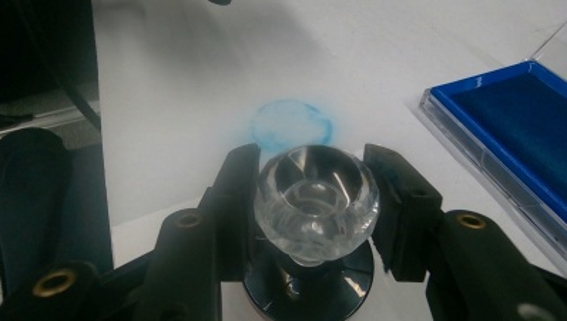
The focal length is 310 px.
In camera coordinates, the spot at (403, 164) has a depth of 89 millimeters.
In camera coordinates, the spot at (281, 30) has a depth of 253 millimeters.
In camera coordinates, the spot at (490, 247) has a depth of 61 millimeters.
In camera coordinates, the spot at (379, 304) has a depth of 125 millimeters.
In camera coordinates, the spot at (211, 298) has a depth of 51 millimeters.
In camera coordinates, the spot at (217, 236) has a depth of 71 millimeters.
